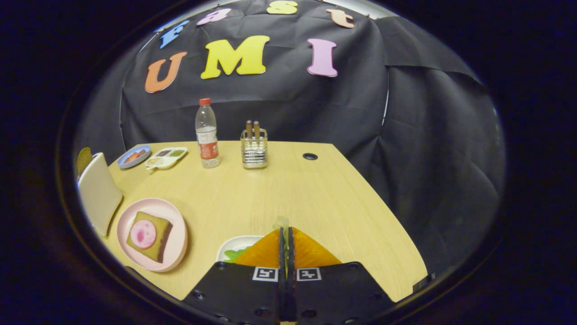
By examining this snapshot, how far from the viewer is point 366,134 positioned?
0.774 metres

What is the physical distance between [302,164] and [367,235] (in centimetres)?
31.7

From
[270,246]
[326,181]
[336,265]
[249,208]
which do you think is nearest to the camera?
[336,265]

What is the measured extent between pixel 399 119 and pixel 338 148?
43.1cm

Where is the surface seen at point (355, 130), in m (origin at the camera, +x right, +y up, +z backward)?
(0.370, 0.239, -0.780)

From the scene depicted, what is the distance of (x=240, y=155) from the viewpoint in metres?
0.514

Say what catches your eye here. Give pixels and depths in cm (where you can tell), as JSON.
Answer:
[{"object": "pink plate", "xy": [175, 245]}, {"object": "round pink slice", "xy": [143, 234]}, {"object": "bottle", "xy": [207, 133], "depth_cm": 35.4}, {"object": "white tray", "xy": [230, 245], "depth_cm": 18.1}]

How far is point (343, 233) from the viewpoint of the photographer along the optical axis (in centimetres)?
22.7

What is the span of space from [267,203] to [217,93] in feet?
2.261

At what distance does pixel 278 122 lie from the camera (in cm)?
74.0

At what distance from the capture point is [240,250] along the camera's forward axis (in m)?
0.179

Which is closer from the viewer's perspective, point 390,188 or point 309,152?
point 309,152

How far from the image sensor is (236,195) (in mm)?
310

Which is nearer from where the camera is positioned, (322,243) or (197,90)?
(322,243)

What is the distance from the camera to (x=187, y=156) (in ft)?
1.542

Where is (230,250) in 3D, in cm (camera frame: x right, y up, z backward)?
(-9.9, -15.3, -17.5)

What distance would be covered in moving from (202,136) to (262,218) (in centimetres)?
30.6

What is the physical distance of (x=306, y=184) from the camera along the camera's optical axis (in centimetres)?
36.7
